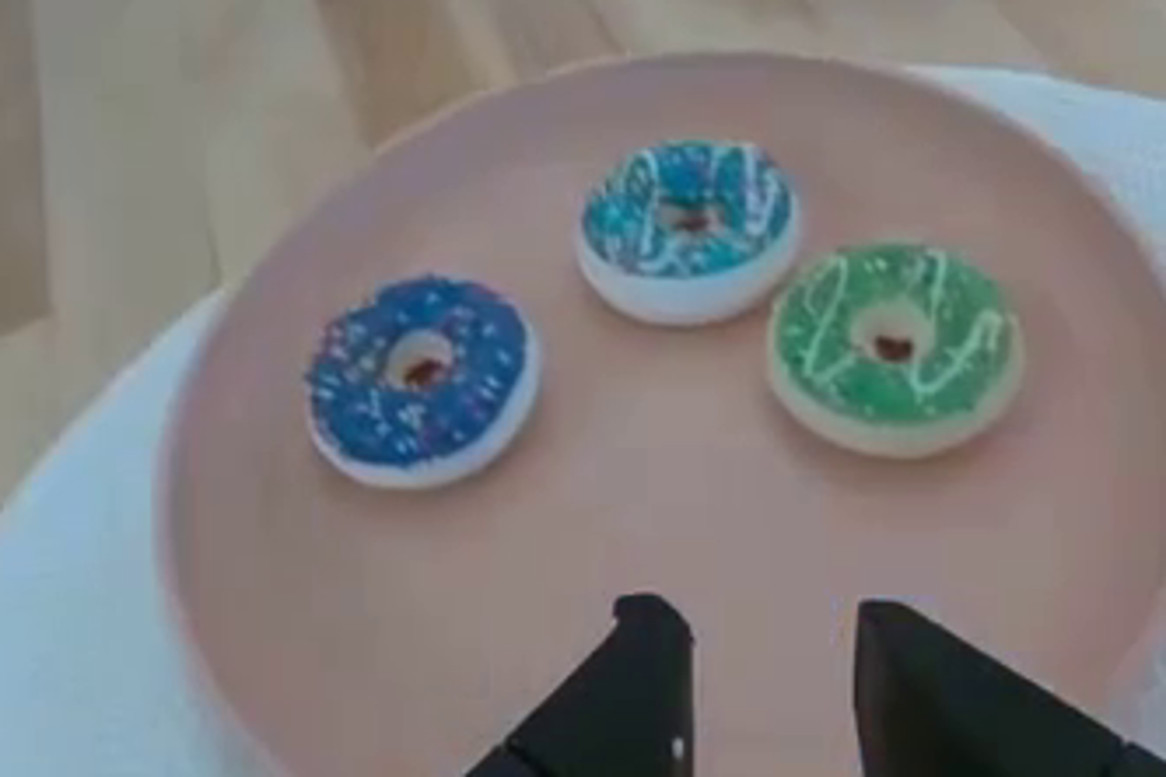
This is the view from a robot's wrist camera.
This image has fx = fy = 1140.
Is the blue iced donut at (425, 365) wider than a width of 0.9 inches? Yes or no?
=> Yes.
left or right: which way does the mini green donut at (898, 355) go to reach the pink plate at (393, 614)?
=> Left.
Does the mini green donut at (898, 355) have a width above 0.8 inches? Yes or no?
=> Yes.
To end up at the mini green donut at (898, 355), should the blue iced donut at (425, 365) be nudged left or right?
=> Right.
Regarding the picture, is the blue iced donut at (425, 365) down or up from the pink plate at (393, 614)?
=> Up.
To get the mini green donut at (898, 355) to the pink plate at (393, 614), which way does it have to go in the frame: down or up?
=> Down.
